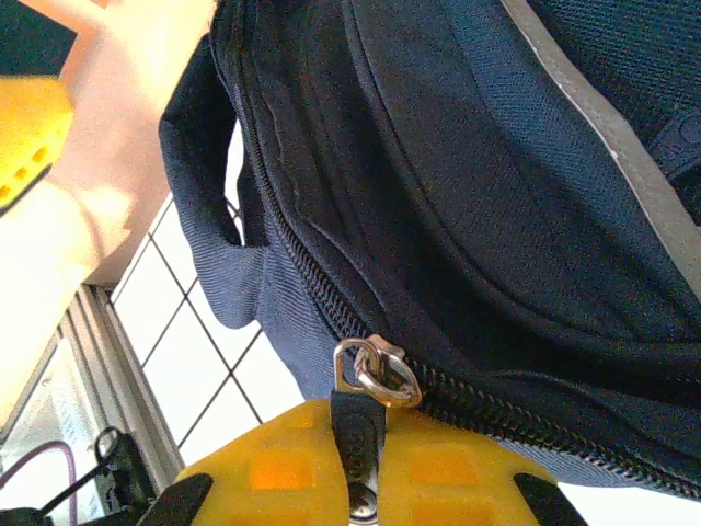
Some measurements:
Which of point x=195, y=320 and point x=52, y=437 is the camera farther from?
point x=52, y=437
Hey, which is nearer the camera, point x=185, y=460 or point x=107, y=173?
point x=185, y=460
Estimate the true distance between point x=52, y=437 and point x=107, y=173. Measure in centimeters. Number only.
34.1
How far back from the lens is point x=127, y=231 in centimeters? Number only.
54.7
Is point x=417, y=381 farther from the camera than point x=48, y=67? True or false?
False.
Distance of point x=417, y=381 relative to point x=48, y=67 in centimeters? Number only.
47.4
